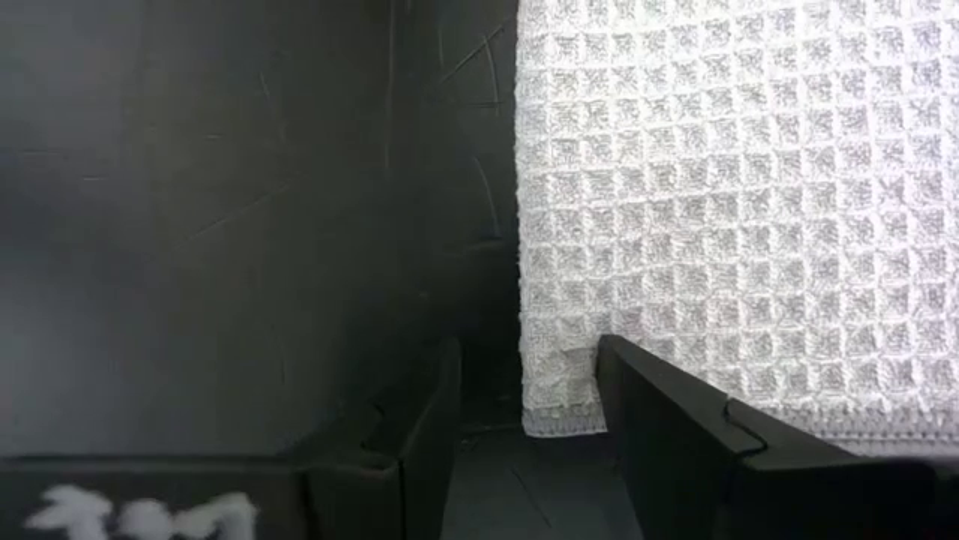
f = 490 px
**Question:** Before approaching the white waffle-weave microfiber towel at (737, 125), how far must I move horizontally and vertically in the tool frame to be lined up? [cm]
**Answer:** right 4.6 cm, then up 4.9 cm

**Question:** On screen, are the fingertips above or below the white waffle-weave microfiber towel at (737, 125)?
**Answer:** below

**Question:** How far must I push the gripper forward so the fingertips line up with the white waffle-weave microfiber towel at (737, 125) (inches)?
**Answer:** 0.6 in

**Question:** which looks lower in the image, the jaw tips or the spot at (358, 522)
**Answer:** the spot at (358, 522)

